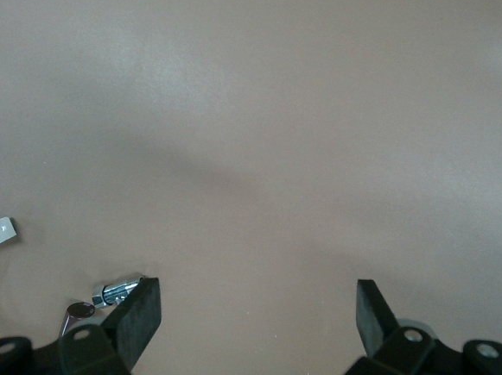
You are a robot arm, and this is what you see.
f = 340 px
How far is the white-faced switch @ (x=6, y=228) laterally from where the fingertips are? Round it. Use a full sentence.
In the left-right direction, the white-faced switch @ (x=6, y=228) is displaced from the claw by 0.32 meters left.

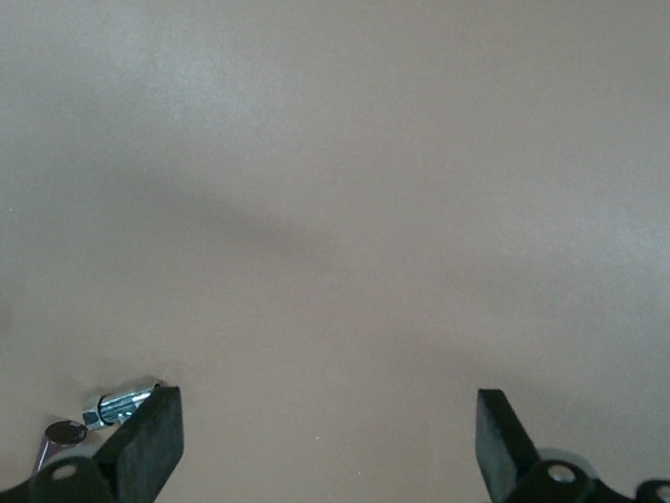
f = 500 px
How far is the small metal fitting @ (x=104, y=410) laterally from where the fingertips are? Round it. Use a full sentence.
In the left-right direction, the small metal fitting @ (x=104, y=410) is displaced from the claw by 0.18 meters left.

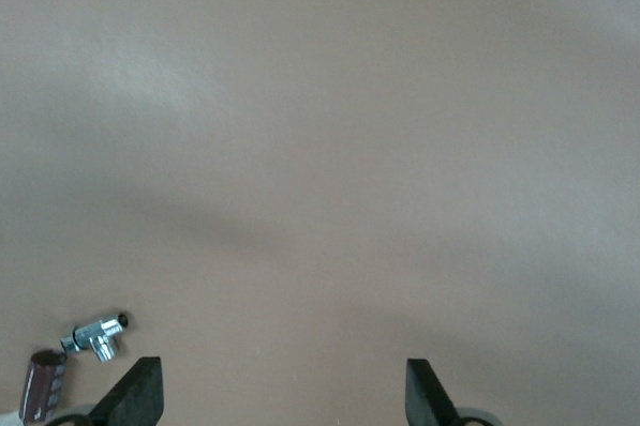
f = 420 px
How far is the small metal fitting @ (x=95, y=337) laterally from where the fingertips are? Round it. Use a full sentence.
In the left-right direction, the small metal fitting @ (x=95, y=337) is displaced from the claw by 0.19 meters left.

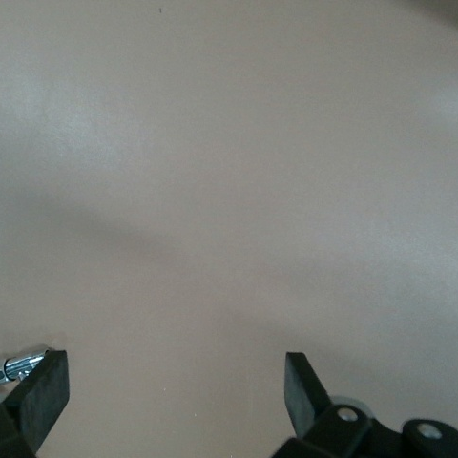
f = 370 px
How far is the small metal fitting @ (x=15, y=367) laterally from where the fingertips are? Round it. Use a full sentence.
In the left-right direction, the small metal fitting @ (x=15, y=367) is displaced from the claw by 0.18 meters left.

